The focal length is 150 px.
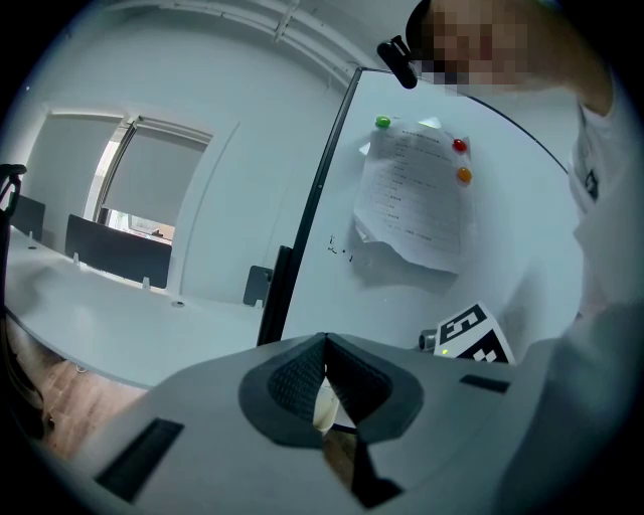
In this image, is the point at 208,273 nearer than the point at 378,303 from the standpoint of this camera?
No

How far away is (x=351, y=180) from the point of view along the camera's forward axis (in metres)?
0.24

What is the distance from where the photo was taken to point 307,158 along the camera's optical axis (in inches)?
39.19

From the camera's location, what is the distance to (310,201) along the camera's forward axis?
0.25 metres

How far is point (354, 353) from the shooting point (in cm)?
7.4

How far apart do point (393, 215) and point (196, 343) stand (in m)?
0.65

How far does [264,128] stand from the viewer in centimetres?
80.4

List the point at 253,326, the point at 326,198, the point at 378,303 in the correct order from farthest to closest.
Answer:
the point at 253,326, the point at 326,198, the point at 378,303

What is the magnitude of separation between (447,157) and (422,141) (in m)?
0.06

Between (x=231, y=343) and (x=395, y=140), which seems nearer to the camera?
(x=395, y=140)

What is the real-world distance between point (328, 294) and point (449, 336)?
172 mm

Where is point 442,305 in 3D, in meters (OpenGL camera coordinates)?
(0.188, -0.076, -0.196)

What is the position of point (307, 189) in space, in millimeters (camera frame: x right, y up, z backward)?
(-107, 481, -1025)

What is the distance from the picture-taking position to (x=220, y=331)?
499mm

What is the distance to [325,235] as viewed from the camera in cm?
23.9

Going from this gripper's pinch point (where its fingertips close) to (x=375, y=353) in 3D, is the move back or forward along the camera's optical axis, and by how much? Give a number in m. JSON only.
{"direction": "back", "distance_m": 0.038}

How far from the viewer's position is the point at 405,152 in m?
0.22

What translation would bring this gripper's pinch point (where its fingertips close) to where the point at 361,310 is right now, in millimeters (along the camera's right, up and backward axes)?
(52, -28, -111)

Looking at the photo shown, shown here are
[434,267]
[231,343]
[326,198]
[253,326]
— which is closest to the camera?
[434,267]

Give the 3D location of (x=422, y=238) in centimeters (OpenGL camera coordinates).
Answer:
(14.3, 2.6, -19.4)

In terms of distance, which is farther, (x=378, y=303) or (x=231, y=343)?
(x=231, y=343)

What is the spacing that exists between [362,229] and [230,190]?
902 millimetres

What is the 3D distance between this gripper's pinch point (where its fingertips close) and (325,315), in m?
0.13

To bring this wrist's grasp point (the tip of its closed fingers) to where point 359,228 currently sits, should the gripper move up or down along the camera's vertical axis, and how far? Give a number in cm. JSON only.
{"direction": "up", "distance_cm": 9.0}

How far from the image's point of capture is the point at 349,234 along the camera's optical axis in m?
0.23

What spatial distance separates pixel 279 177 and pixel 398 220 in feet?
3.08

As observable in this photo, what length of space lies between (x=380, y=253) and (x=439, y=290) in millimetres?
111
